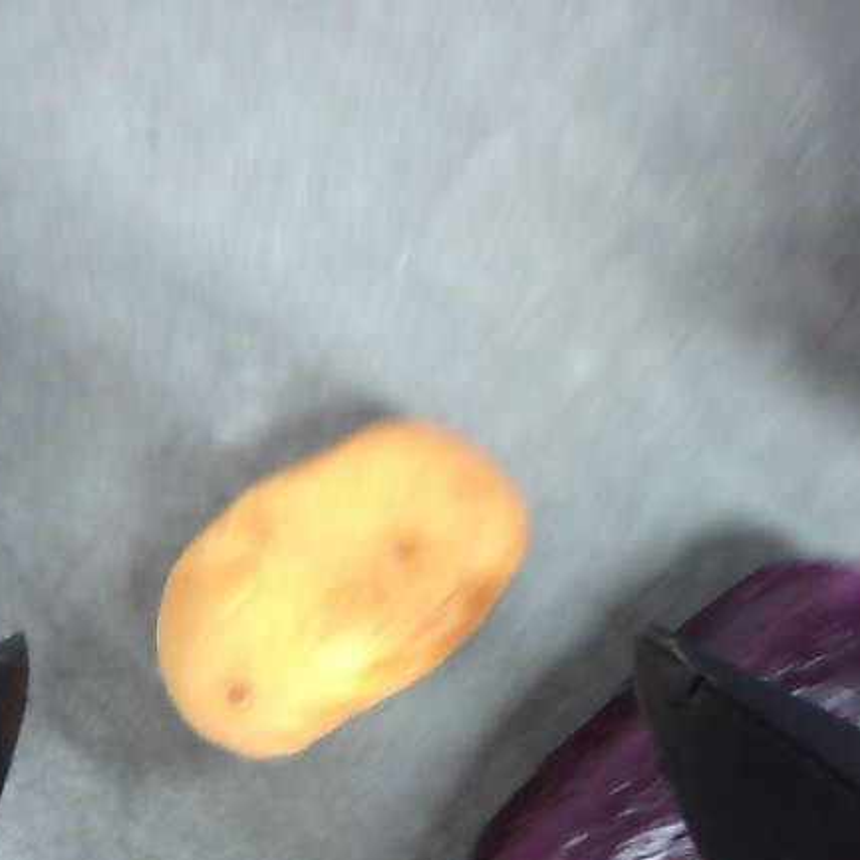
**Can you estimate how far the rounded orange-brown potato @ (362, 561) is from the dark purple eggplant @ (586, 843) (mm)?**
83

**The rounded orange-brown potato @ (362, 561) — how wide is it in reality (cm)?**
5.8

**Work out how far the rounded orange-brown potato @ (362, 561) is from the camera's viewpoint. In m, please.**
0.202

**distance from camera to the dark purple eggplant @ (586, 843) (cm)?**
20.6

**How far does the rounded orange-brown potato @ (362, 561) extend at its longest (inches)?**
3.7

